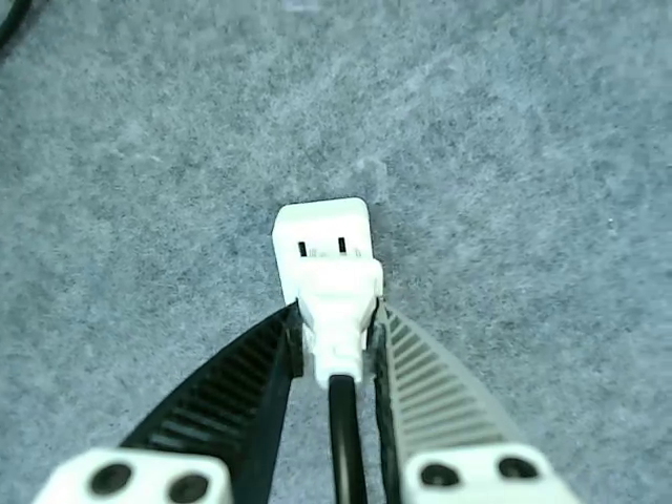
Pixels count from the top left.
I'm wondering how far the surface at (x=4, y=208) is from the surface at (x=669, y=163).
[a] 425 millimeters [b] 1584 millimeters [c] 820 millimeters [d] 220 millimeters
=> d
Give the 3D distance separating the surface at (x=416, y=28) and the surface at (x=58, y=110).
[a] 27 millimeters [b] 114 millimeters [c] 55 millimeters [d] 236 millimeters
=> b
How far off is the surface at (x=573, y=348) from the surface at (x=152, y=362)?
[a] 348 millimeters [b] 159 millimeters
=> b
